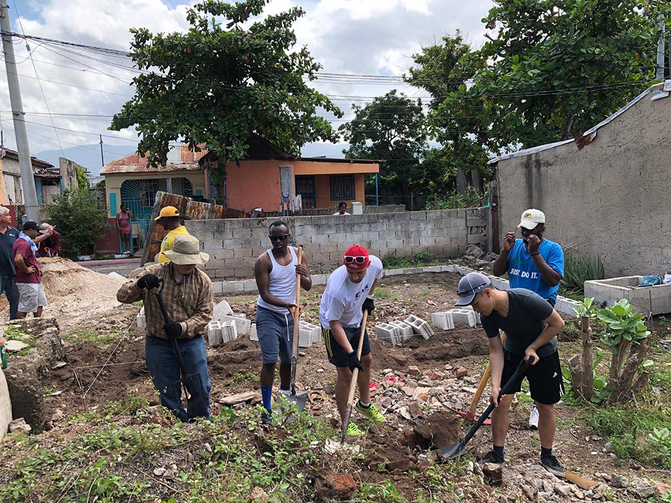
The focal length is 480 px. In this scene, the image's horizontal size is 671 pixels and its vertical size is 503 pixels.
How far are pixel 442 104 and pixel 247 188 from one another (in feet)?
28.3

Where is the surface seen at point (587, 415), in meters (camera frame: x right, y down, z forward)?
(2.16, 1.40, 4.14)

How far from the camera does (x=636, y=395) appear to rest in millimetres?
4230

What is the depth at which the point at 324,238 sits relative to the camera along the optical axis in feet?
37.2

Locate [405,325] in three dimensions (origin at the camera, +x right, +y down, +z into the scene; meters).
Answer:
(0.95, 1.01, 6.61)

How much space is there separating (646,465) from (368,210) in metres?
17.0

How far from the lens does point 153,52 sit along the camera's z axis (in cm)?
1445

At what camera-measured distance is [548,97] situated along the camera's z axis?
11477mm

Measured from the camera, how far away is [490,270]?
34.7 ft

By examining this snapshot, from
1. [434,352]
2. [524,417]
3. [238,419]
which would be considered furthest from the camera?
[434,352]

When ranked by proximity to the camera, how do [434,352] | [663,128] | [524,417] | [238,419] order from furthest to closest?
1. [663,128]
2. [434,352]
3. [524,417]
4. [238,419]

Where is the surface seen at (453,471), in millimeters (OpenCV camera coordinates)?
(787, 1468, 3225)

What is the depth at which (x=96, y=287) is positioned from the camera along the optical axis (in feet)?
32.8

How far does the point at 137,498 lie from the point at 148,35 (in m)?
15.1

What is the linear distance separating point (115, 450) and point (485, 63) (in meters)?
13.9

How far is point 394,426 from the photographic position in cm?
411

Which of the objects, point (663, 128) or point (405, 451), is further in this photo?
point (663, 128)

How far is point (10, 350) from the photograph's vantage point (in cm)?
436

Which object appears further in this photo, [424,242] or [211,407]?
[424,242]

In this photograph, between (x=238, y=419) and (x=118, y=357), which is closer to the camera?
(x=238, y=419)

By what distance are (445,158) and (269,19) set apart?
11273 mm

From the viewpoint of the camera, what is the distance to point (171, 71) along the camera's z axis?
49.6ft

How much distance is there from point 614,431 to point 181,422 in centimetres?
336
